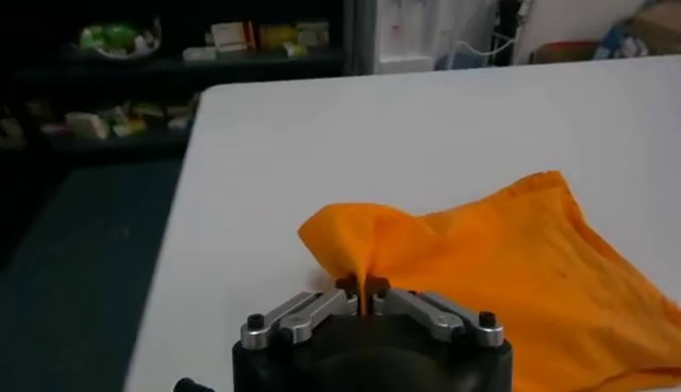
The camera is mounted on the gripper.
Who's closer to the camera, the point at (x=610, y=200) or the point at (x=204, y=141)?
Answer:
That would be the point at (x=610, y=200).
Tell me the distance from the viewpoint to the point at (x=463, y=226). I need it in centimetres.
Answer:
Roughly 30.7 cm from the viewpoint.
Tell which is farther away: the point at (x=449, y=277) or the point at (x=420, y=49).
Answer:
The point at (x=420, y=49) sits farther back.
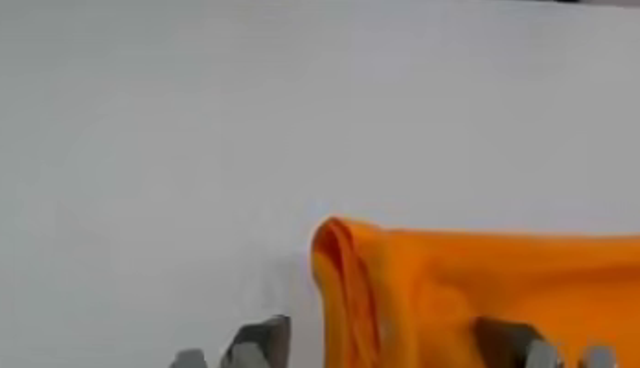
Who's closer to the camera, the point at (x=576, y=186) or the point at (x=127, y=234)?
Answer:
That would be the point at (x=127, y=234).
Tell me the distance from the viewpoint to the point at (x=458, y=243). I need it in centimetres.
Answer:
Roughly 27.3 cm from the viewpoint.
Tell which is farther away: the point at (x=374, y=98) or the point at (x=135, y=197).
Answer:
The point at (x=374, y=98) sits farther back.
